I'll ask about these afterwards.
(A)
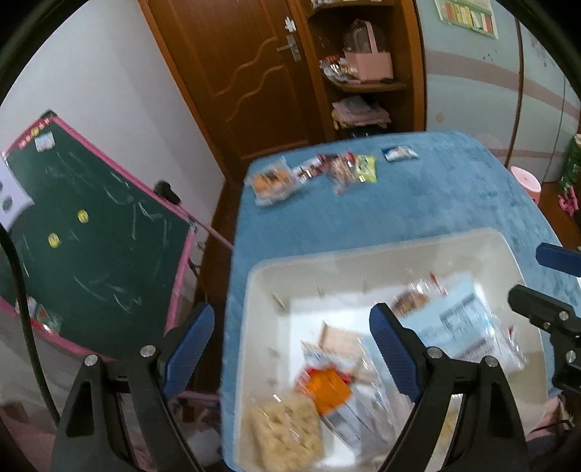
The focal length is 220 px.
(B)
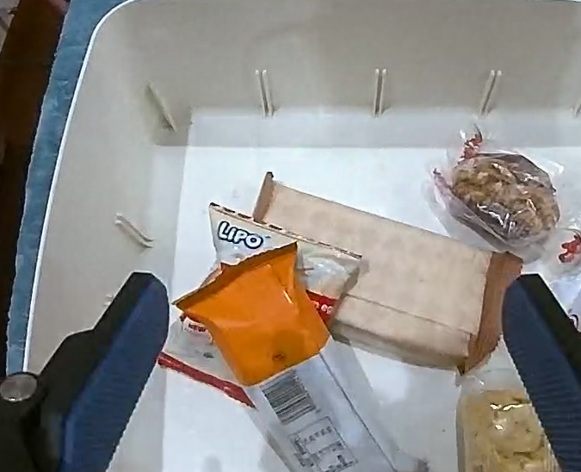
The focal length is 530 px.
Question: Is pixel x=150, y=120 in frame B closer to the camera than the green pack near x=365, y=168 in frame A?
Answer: yes

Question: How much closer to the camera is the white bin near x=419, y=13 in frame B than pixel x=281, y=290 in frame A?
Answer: 7.1cm

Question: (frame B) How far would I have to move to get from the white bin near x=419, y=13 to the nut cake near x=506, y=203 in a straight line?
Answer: 9.5cm

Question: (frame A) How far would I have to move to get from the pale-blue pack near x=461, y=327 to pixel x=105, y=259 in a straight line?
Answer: 66.7cm

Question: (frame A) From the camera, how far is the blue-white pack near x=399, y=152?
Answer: 42.6cm

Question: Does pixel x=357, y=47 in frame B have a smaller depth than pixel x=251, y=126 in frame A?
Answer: yes

